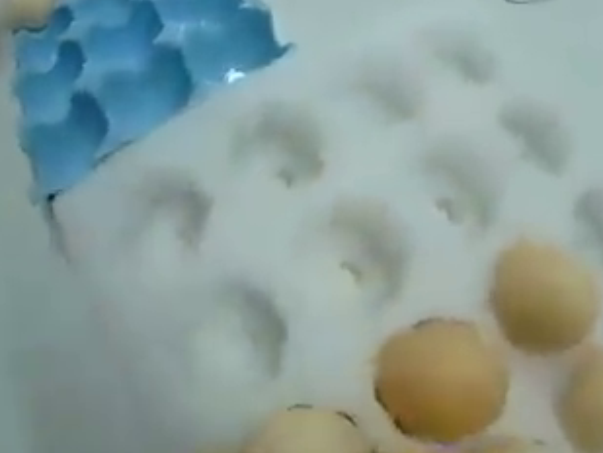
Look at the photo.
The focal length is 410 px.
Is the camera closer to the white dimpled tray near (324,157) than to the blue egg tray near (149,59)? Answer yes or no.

yes

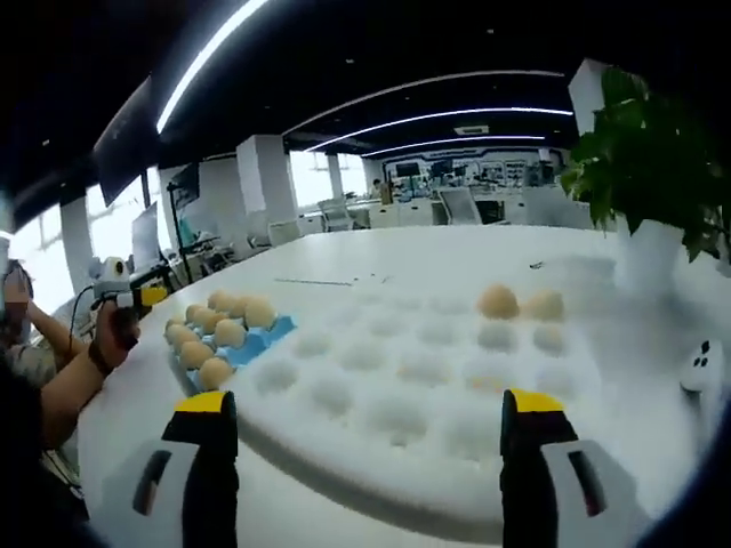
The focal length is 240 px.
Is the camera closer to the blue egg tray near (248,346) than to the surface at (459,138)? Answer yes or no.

yes

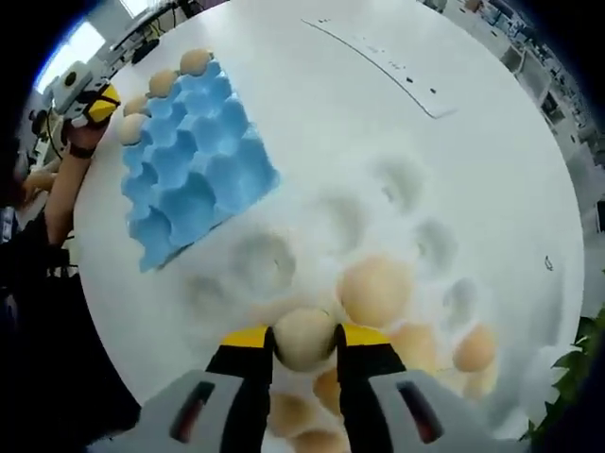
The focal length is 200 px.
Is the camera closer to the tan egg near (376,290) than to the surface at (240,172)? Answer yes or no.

yes

